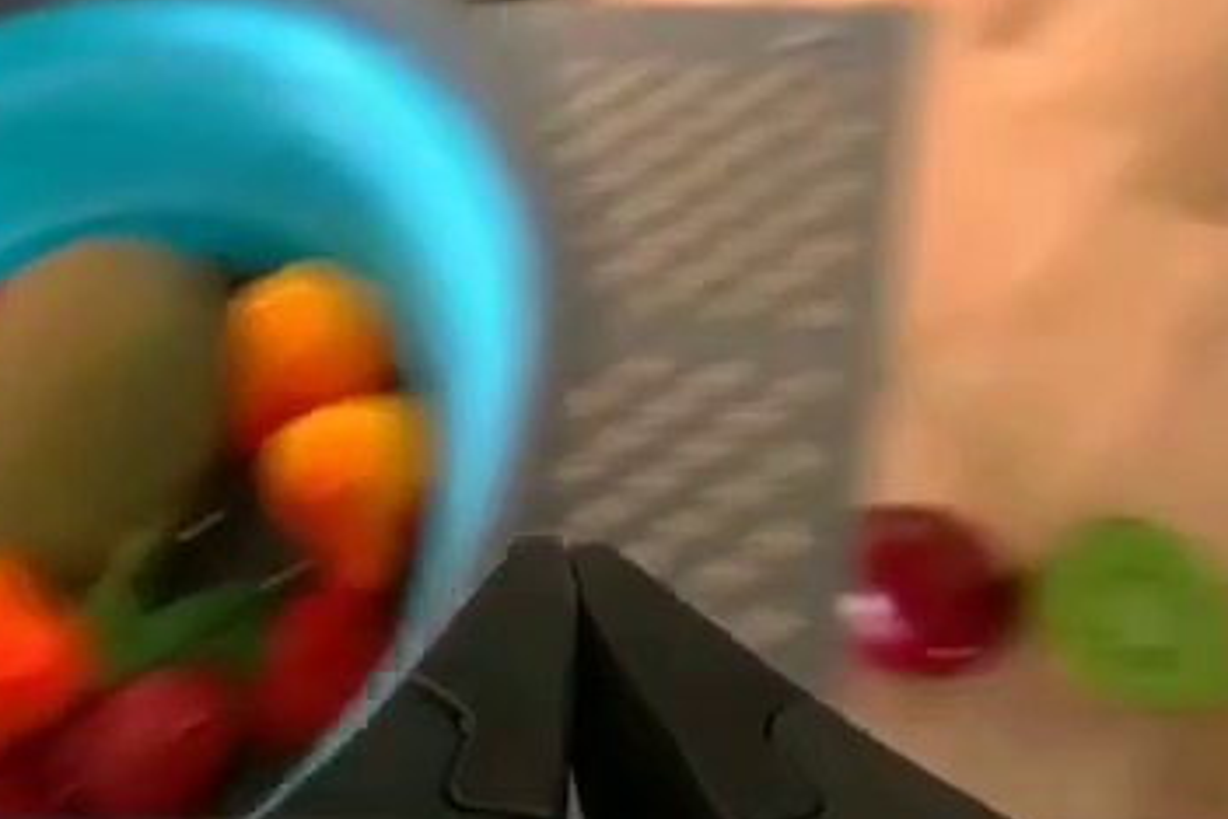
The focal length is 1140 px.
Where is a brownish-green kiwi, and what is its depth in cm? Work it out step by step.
Pixel: (64, 407)
Edge pixels: (32, 568), (124, 244)
Size in pixels = sqrt((124 - 32)**2 + (568 - 244)**2) = 337 px
Actual size ~ 6.0 cm
Depth = focal length * actual size / size in pixels = 1140 * 6.0 / 337 = 20.3 cm
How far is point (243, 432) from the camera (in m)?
0.206
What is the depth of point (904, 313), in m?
0.370
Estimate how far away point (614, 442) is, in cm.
21.5
